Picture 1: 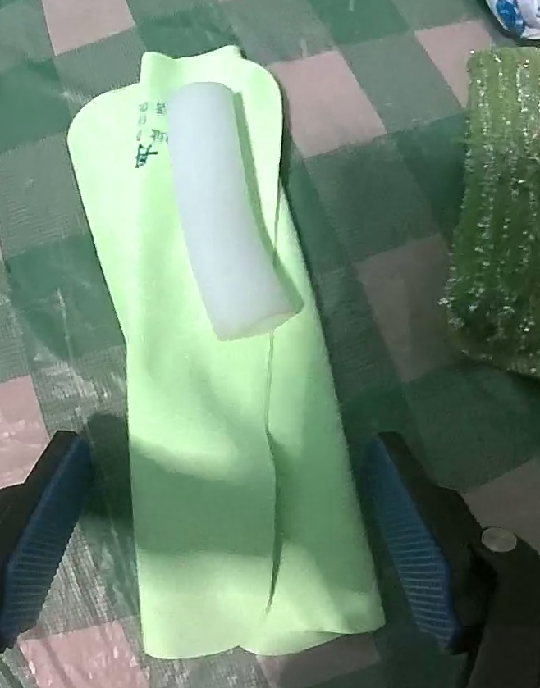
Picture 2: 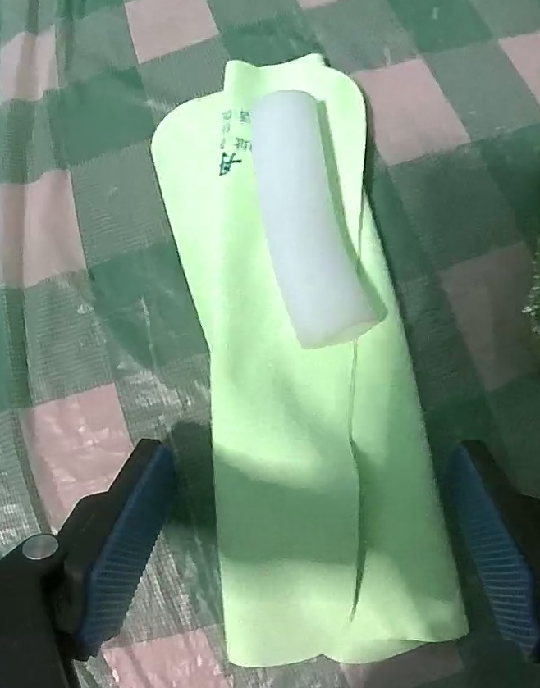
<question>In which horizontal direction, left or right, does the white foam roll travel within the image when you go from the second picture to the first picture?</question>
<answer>Left.</answer>
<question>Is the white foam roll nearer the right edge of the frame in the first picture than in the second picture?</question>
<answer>No.</answer>
